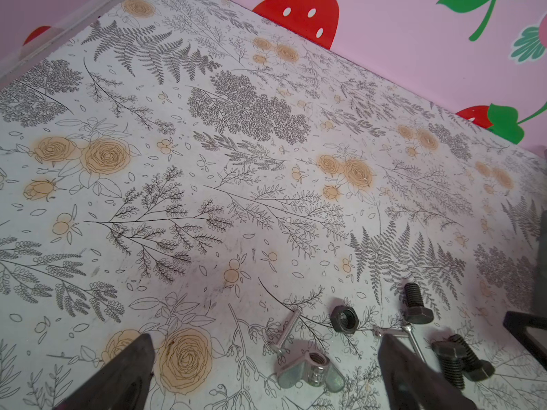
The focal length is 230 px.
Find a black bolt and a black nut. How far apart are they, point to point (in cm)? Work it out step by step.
Black bolt: at (419, 315), depth ≈ 20.7 cm
Black nut: at (344, 318), depth ≈ 20.8 cm
Gap across the image ≈ 6.8 cm
Depth gap = 20.8 - 20.7 = 0.1 cm
Straight-line distance = sqrt(gap across the image^2 + depth gap^2) = sqrt(6.8^2 + 0.1^2) = 6.8 cm
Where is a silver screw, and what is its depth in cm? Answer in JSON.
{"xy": [275, 346], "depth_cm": 18.2}
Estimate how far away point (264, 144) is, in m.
0.28
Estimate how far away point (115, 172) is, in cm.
21.4
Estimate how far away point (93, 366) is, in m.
0.15
